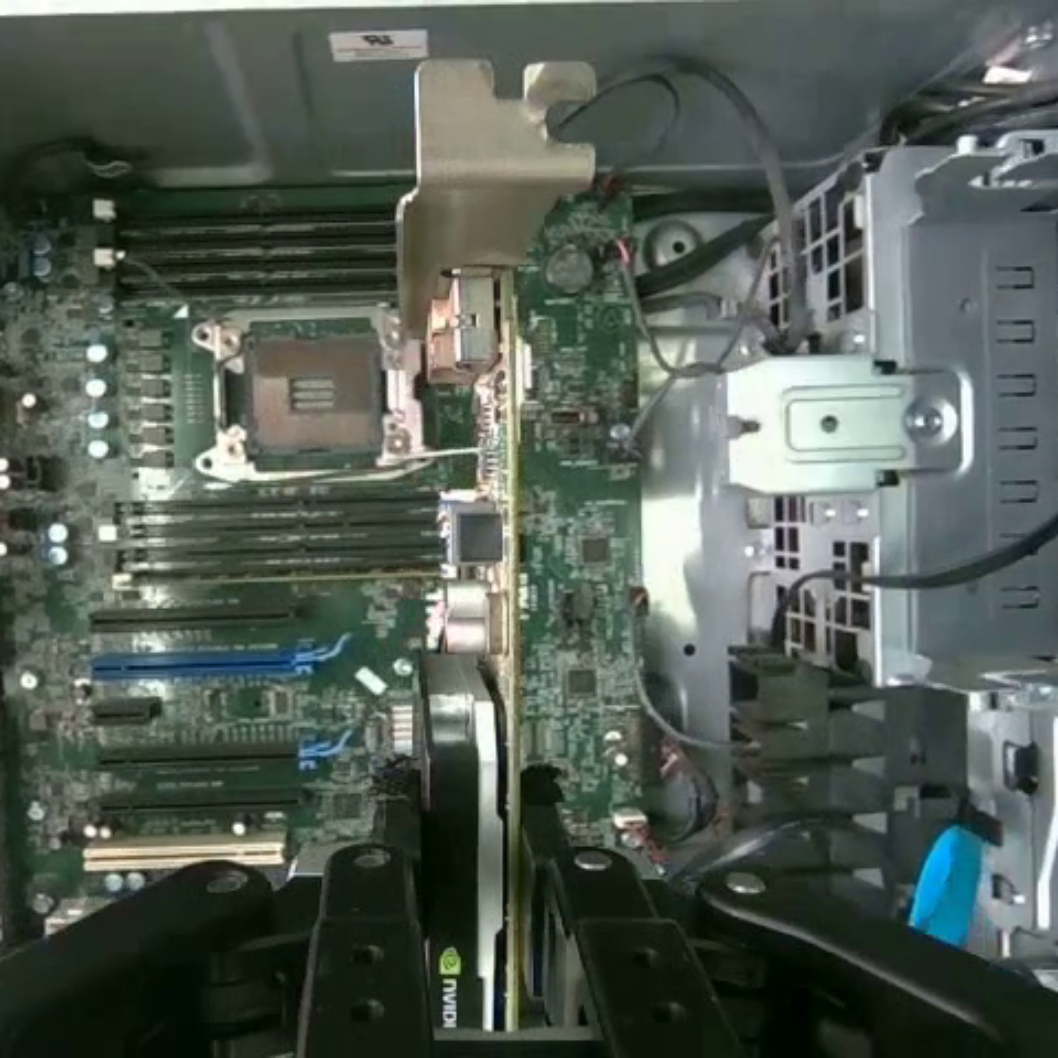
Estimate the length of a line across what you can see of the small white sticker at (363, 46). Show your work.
Real size: about 3.1 cm
Endpoints: (329, 47), (426, 45)
Size in the image = sqrt((426 - 329)^2 + (47 - 45)^2) = 97 px
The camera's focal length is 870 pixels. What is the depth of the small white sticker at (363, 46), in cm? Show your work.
Distance from the camera = focal length * real size / size in the image = 870 * 3.1 / 97 = 27.8 cm
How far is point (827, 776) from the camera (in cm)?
31.4
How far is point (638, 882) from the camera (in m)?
0.10
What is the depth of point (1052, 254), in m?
0.31
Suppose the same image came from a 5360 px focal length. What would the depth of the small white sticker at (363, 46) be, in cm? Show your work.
Distance from the camera = focal length * real size / size in the image = 5360 * 3.1 / 97 = 171.3 cm
